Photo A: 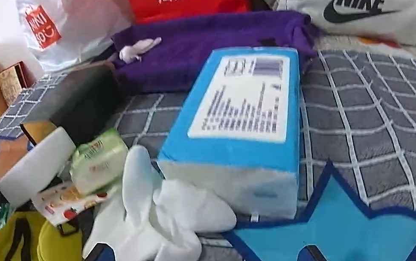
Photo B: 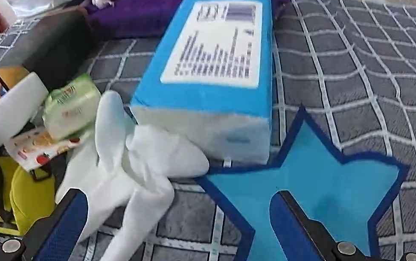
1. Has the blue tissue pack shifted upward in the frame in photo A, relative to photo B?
No.
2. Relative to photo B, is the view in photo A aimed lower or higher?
Higher.
